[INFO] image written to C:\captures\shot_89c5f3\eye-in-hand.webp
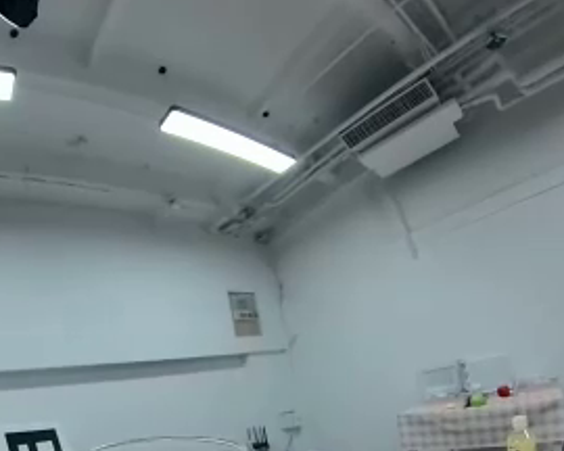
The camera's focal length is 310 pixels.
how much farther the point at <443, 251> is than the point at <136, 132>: 0.6 m
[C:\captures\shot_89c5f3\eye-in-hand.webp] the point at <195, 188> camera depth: 3.4 m
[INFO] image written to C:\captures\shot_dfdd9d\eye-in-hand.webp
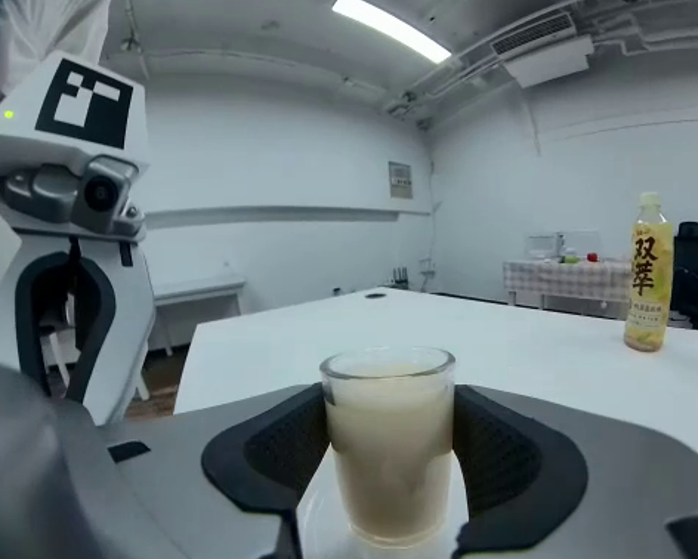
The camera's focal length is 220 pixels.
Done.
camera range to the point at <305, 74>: 2.1 m
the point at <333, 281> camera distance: 2.8 m
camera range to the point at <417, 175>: 3.2 m
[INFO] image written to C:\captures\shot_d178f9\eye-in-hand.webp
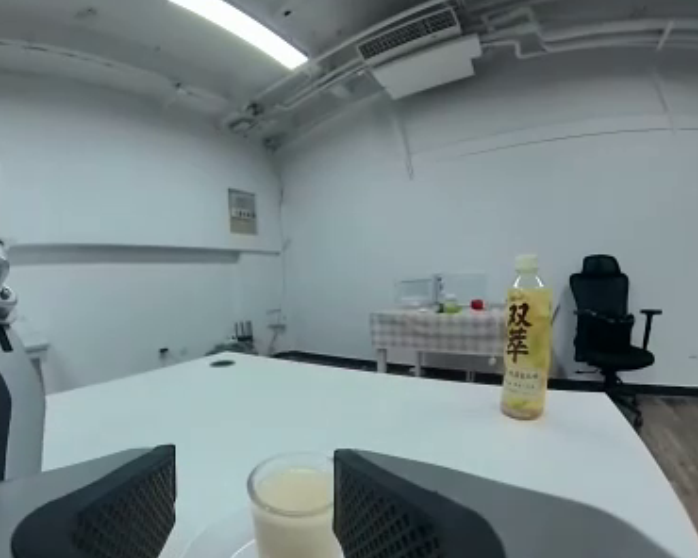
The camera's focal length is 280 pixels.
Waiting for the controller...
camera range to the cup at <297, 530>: 0.1 m
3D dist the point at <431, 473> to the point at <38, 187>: 2.7 m
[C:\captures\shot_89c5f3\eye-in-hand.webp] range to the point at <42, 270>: 2.1 m
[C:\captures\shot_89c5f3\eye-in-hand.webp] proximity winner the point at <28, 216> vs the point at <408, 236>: the point at <28, 216>
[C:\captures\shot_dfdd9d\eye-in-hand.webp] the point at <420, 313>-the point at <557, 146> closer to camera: the point at <420, 313>
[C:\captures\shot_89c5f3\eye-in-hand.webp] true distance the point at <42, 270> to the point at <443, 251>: 3.6 m
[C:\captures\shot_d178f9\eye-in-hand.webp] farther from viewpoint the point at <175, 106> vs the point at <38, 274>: the point at <175, 106>
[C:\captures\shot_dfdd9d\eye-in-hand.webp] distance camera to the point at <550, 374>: 0.2 m
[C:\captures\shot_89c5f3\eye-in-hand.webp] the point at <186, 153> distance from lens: 3.0 m
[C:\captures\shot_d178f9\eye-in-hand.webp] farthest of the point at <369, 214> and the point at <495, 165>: the point at <369, 214>
